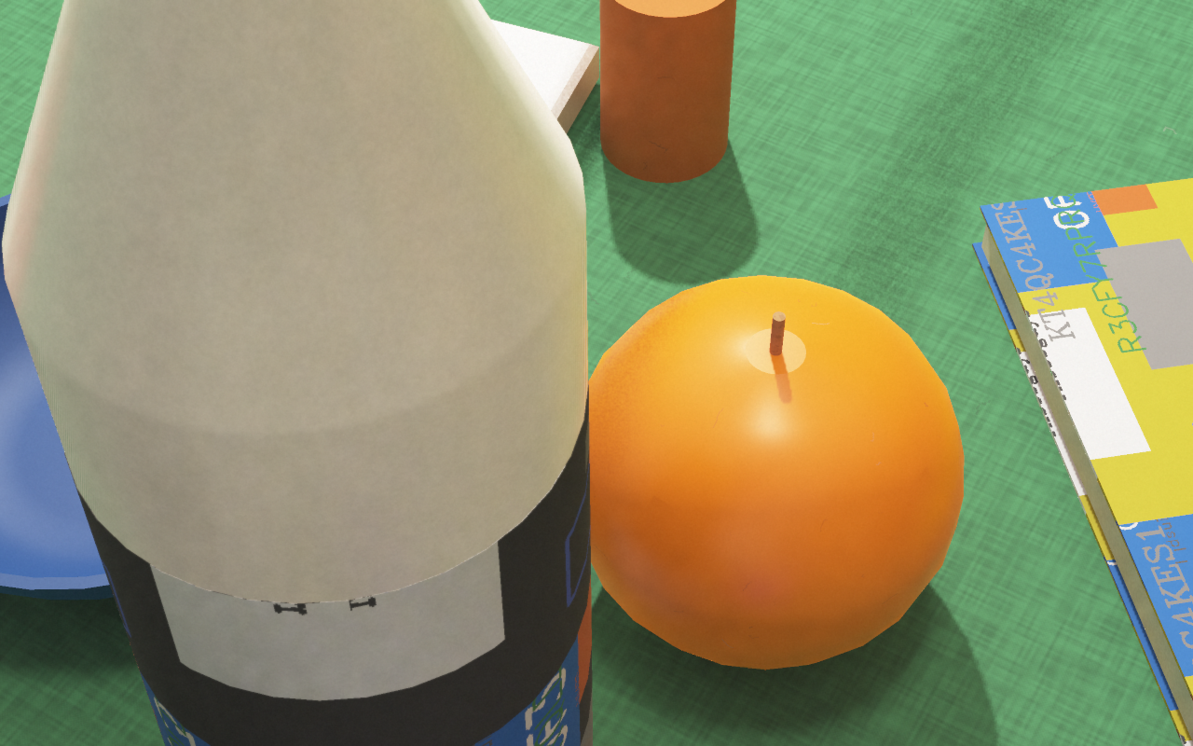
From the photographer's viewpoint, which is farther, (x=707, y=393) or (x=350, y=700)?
(x=707, y=393)

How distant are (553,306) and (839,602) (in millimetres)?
155

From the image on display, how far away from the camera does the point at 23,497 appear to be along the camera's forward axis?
1.477 ft

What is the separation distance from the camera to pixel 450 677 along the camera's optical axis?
27.9 centimetres

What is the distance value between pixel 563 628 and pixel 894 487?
0.101 metres

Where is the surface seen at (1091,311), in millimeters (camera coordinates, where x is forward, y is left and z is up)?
(472, -121, 15)

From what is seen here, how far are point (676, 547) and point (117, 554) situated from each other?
0.449 feet

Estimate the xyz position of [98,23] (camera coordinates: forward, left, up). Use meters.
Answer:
(0.214, 0.055, 0.039)

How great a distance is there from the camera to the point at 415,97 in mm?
220

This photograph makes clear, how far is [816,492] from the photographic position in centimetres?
37.0

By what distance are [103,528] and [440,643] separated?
4.9 centimetres

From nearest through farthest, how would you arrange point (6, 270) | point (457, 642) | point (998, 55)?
point (6, 270) → point (457, 642) → point (998, 55)

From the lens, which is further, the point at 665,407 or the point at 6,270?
the point at 665,407

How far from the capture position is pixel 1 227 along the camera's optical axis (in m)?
0.473

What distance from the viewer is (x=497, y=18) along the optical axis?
22.40 inches

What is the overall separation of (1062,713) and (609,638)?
99 millimetres

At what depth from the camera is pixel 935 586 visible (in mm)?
438

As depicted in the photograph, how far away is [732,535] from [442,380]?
0.149 meters

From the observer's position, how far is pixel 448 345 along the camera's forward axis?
23.1cm

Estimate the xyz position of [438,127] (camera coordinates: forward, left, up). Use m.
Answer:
(0.223, 0.018, 0.028)

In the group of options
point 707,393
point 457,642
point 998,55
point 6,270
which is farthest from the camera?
point 998,55

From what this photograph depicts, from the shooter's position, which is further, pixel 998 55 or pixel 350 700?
pixel 998 55

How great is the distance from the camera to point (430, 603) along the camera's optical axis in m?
0.263
